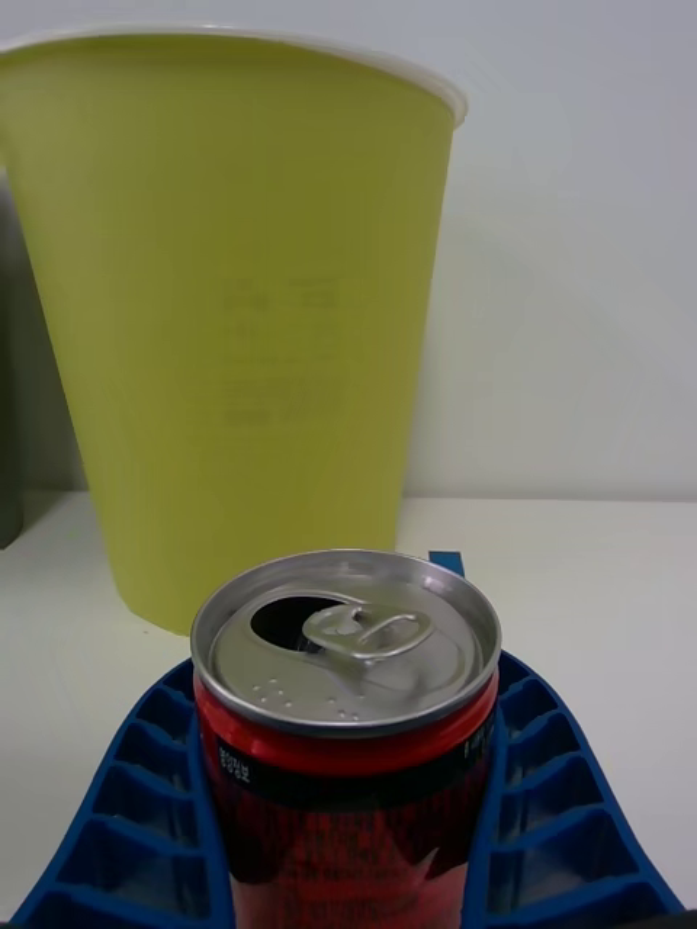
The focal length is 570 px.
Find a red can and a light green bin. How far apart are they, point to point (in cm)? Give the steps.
Red can: at (349, 733), depth ≈ 8.4 cm
Light green bin: at (233, 321), depth ≈ 21.1 cm
Difference across the image ≈ 10.3 cm
Depth difference = 21.1 - 8.4 = 12.7 cm
Distance = √(difference across the image² + depth difference²) = √(10.3² + 12.7²) = 16.4 cm
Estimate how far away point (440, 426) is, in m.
0.414
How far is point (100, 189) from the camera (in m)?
0.192
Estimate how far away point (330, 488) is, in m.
0.254
